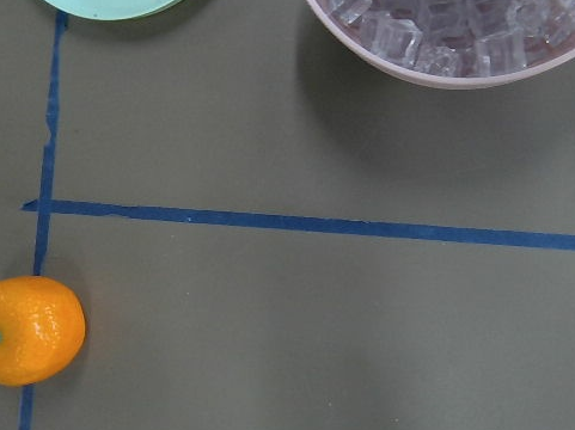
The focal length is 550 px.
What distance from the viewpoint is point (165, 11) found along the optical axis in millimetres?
413

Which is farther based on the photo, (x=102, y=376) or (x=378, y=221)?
(x=102, y=376)

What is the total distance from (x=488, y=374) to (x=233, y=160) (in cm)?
22.9

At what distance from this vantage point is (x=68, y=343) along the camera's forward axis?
15.16 inches

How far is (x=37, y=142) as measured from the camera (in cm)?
42.9

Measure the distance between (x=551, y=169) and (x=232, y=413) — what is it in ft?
0.91

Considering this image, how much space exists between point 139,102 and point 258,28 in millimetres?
103

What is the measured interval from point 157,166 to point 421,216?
0.19 meters

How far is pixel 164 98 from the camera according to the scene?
1.349ft

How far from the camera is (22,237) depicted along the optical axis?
1.408 ft

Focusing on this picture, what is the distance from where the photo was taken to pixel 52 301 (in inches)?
15.00

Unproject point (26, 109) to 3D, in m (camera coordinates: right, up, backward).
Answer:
(-0.197, 0.080, -0.432)

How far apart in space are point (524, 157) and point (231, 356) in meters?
0.24

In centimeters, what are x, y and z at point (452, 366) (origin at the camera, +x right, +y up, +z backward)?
(11.1, -10.2, -36.6)

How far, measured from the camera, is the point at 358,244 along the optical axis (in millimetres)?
380

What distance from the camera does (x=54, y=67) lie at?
429mm

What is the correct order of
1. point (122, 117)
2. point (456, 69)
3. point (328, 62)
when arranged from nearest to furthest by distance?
point (456, 69) → point (328, 62) → point (122, 117)

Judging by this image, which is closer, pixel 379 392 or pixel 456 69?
pixel 456 69

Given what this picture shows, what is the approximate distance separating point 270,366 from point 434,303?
12.2 centimetres

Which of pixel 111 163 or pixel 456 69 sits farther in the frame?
pixel 111 163

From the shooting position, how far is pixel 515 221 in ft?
1.18

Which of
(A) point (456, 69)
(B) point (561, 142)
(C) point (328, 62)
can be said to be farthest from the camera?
(C) point (328, 62)

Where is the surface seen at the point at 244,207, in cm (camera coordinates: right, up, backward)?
(-3.0, 0.6, -39.7)
